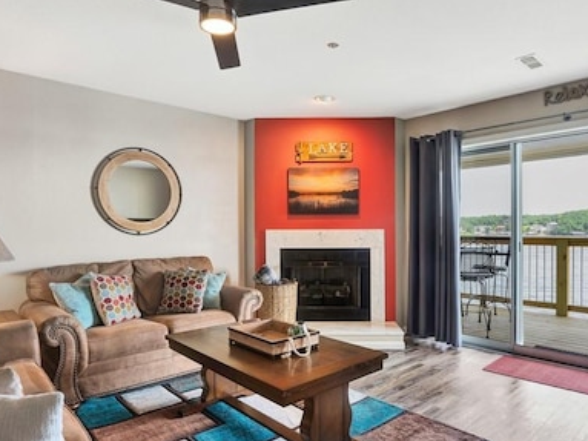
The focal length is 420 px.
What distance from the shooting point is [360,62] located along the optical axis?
302 cm

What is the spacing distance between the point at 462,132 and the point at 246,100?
2115mm

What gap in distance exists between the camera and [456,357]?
3.66 meters

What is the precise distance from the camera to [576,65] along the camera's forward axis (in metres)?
2.95

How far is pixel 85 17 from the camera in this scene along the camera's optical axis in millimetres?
2511

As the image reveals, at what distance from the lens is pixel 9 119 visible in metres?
3.44

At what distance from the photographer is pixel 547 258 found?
4.35 m

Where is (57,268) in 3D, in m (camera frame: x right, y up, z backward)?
(-1.91, -0.39, -3.54)

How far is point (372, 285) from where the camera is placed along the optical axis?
14.5 ft

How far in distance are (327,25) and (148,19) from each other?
104 cm

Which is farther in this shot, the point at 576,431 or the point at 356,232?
the point at 356,232

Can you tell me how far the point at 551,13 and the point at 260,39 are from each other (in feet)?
5.56

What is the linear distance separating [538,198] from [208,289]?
3.16m

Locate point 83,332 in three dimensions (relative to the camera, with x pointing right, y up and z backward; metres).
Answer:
(-1.37, -0.74, -2.84)

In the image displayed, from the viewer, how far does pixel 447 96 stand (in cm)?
375

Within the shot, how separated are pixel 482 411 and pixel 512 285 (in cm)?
153

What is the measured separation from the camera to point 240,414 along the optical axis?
259cm

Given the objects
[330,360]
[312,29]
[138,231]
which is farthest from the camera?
[138,231]

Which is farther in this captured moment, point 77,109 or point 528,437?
point 77,109

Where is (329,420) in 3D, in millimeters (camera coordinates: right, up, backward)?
(180, -988, -2022)

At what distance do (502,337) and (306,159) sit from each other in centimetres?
274

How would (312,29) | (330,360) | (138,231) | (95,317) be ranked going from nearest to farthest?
(330,360) → (312,29) → (95,317) → (138,231)
